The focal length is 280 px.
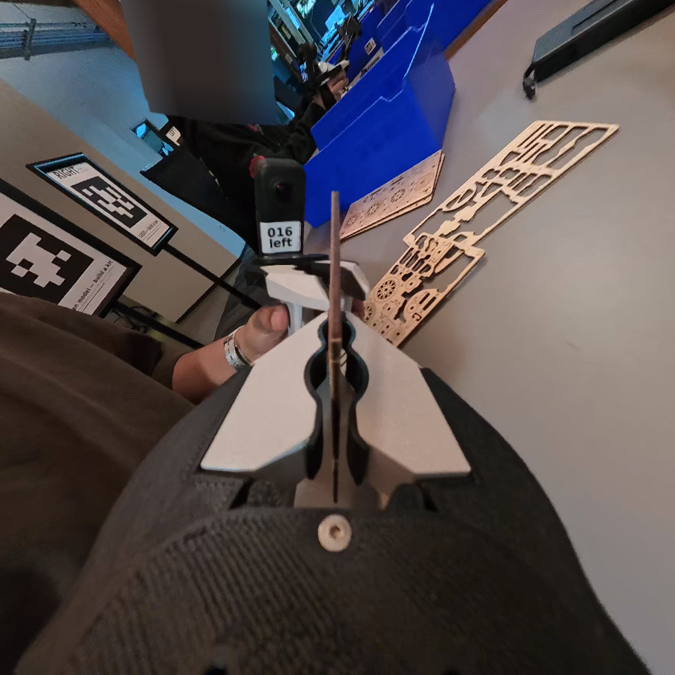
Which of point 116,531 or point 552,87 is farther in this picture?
point 552,87

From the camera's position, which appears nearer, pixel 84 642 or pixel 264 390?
pixel 84 642

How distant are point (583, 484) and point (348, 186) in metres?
0.465

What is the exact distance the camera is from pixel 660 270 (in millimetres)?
154

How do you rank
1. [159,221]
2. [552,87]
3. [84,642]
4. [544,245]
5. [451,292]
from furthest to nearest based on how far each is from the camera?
1. [159,221]
2. [552,87]
3. [451,292]
4. [544,245]
5. [84,642]

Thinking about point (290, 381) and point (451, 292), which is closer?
point (290, 381)

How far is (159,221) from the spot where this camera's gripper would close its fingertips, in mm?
1064

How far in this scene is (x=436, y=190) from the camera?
343 millimetres

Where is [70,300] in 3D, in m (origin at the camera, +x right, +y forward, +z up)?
(-0.639, 0.677, 0.089)

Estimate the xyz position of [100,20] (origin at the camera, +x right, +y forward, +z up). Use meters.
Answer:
(-1.086, 1.299, 1.452)

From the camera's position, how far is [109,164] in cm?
329.1

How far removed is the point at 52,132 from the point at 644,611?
484.9cm

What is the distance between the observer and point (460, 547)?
0.048 m

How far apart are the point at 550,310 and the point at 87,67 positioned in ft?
18.829

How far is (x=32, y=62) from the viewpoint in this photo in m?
3.024

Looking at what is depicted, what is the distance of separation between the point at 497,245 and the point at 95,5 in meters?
2.104

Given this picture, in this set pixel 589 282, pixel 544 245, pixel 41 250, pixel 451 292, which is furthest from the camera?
pixel 41 250

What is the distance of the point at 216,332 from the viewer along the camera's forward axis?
3334mm

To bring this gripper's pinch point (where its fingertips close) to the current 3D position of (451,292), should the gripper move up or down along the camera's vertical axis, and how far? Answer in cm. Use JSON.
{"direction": "up", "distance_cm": 2.5}

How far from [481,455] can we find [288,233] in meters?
0.261

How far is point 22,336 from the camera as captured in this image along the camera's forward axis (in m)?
0.276

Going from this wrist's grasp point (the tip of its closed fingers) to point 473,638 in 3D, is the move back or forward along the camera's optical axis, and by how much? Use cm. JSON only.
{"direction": "back", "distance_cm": 11.4}

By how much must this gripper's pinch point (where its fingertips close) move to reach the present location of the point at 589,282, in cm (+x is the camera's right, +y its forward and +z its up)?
(15.5, 2.2, 1.9)

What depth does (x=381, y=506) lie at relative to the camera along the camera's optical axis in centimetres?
19.1

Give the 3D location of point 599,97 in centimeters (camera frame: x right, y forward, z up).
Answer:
(22.8, 24.6, 20.8)

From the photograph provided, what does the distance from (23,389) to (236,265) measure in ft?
14.882

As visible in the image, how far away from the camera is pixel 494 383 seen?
18.2cm
